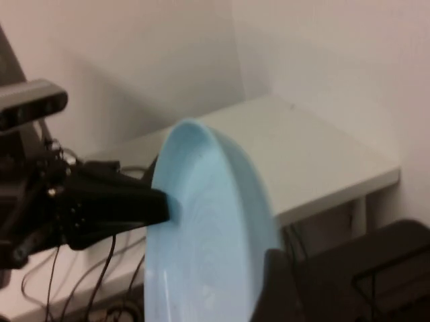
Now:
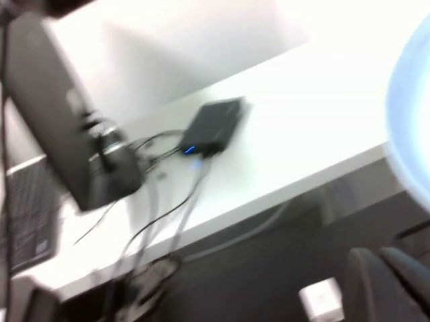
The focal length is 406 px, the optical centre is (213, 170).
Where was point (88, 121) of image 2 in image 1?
[51, 149]
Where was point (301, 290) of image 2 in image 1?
out of view
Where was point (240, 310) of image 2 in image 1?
out of view
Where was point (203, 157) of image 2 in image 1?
hidden
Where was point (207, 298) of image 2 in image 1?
out of view
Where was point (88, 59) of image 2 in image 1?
hidden
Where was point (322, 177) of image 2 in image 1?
[284, 218]
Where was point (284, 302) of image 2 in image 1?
out of view
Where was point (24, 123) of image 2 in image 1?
out of view
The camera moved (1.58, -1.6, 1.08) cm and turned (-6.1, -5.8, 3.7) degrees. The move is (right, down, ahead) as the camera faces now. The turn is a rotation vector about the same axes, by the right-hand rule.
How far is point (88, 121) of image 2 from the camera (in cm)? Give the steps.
Match in image 1: (51, 149)
Lens distortion: small
Without the rotation = (51, 149) rotated by (6.1, 5.8, -3.7) degrees = (93, 116)
Parallax in x = 93 - 88 = 5 px, too small to triangulate
Estimated depth ≈ 101.5 cm
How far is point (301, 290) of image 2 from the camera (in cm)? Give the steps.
Match in image 1: out of view, so can't triangulate
Estimated depth ≈ 65.4 cm
